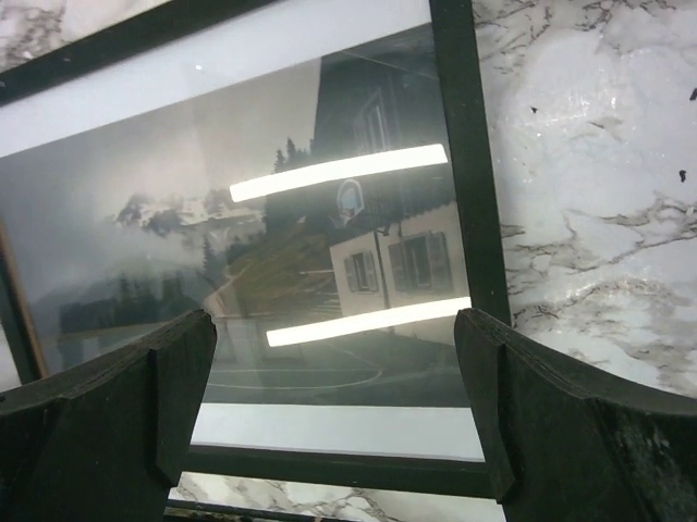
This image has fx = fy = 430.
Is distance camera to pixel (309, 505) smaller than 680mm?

Yes.

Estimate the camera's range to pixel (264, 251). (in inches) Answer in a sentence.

The distance from the camera to pixel (264, 251) is 11.7in.

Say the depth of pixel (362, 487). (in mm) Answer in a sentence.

The z-distance from the camera to pixel (362, 487) is 310mm.

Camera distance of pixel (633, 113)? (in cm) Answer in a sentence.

Pixel (633, 113) sits 21.2cm from the camera.

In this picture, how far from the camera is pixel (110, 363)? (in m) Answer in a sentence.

The camera is separated from pixel (110, 363) by 0.095m.

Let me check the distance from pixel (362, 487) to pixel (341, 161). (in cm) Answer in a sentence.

Measured point to point, pixel (362, 487) and pixel (341, 161) are 23.2cm apart.

